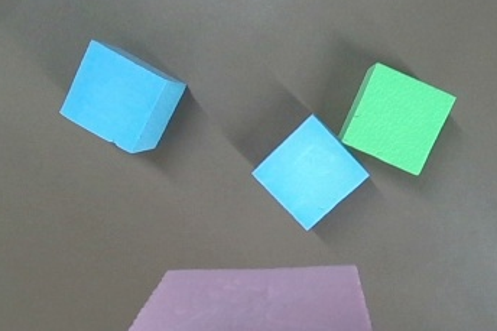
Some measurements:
<question>Relative to the green block at (396, 117), how far left/right, up/down and forward/back is the blue block at (120, 99), using the camera's directions?
A) 0.195 m to the left, 0.016 m up and 0.010 m forward
B) 0.195 m to the right, 0.016 m up and 0.010 m forward</question>
<answer>A</answer>
<question>Is the blue block at (120, 99) narrow enough for a 0.1 m grip?
A) Yes
B) No</question>
<answer>A</answer>
<question>The gripper's maximum opening is 0.04 m. Is the green block at (396, 117) too wide to go between the fingers?
A) No
B) Yes</question>
<answer>B</answer>
